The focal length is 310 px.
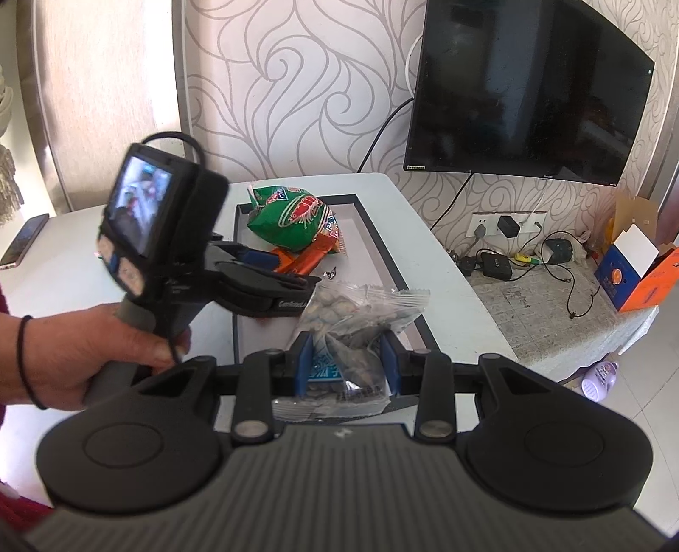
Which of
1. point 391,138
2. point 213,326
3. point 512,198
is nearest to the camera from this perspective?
point 213,326

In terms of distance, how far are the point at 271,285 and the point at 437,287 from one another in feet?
0.798

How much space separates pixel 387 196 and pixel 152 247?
17.97 inches

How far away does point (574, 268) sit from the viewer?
3.278ft

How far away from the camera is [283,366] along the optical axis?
9.3cm

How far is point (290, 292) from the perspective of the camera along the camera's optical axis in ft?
0.676

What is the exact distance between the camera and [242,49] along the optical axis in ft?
1.578

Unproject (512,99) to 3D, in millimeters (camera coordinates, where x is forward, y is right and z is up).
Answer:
(568, 377, 363)

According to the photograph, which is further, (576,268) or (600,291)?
(576,268)

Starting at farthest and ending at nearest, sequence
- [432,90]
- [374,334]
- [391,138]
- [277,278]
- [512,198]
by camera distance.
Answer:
[512,198] → [391,138] → [432,90] → [277,278] → [374,334]

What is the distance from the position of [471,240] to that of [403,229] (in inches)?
22.99

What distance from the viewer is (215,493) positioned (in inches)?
1.46

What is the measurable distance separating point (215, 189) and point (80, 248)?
17.33 inches

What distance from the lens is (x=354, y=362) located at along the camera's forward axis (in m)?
0.124

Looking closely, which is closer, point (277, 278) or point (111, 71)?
point (277, 278)

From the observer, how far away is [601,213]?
1053 millimetres

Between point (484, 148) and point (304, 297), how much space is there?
62.4cm

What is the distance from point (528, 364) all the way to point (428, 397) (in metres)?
0.846

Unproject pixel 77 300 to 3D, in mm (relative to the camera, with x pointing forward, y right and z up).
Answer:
(305, -358, -55)

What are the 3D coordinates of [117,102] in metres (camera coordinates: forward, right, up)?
(0.429, -0.436, 0.303)

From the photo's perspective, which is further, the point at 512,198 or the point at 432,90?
the point at 512,198

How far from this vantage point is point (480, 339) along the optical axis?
320 mm

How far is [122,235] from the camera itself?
0.147 metres
